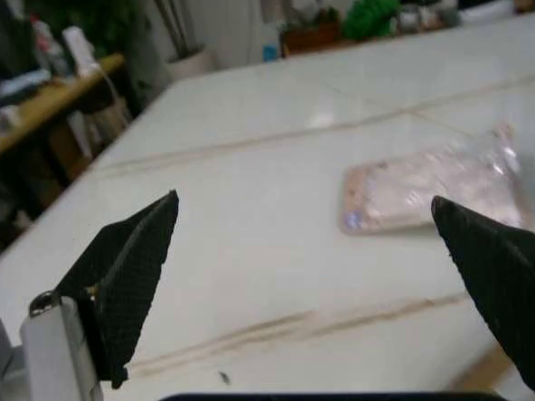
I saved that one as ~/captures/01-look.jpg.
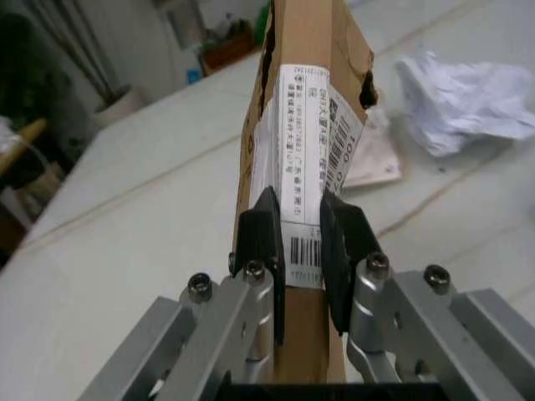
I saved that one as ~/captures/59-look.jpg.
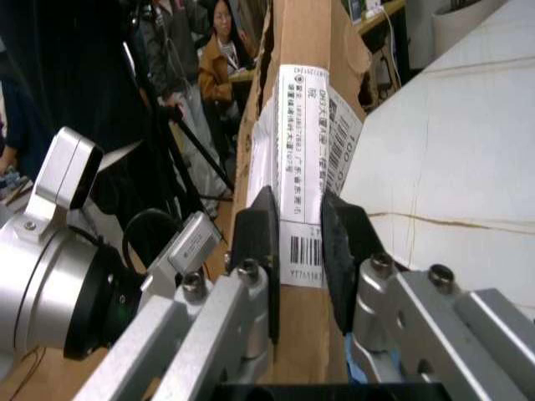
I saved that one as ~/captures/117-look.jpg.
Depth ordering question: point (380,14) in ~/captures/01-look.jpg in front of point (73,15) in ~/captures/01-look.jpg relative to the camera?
Yes.
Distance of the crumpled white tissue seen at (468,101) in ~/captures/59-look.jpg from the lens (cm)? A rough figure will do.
31 centimetres.
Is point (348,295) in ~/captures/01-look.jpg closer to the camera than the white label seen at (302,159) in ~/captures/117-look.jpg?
No.
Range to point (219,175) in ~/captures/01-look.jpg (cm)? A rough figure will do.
51 centimetres.
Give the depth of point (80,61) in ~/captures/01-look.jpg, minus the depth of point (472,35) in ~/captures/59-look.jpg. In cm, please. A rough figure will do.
103 centimetres.
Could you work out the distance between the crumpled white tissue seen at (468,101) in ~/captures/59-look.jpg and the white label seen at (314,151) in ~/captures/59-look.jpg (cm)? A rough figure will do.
30 centimetres.
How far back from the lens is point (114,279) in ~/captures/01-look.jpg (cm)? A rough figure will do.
8 centimetres.
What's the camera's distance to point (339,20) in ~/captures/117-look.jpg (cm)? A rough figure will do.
16 centimetres.
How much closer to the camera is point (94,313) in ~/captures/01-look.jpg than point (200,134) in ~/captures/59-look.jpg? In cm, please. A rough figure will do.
50 centimetres.
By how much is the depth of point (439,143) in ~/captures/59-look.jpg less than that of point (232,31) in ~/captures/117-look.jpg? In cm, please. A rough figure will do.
181 centimetres.
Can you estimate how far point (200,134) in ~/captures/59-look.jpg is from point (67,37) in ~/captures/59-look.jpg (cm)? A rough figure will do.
219 centimetres.
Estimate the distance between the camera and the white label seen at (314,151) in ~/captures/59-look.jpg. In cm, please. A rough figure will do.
12 centimetres.
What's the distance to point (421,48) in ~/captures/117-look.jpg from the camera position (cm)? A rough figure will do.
256 centimetres.
